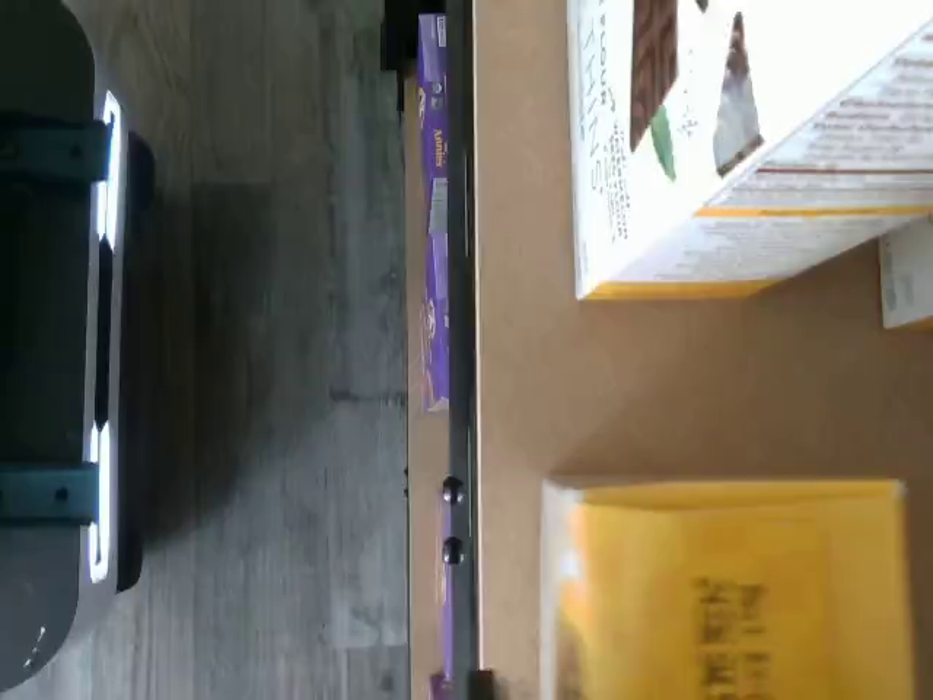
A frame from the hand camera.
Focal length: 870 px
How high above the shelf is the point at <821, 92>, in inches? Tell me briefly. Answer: Relative to the shelf, the height of the point at <821, 92> is 5.7 inches.
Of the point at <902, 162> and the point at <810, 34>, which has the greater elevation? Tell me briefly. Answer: The one that's higher is the point at <810, 34>.
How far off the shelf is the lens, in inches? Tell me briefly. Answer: The camera is 9.9 inches above the shelf.
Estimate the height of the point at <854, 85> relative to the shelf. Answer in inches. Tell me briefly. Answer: The point at <854, 85> is 5.9 inches above the shelf.
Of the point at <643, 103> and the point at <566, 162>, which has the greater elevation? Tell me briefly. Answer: Of the point at <643, 103> and the point at <566, 162>, the point at <643, 103> is higher.
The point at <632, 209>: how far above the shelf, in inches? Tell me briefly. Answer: The point at <632, 209> is 2.5 inches above the shelf.
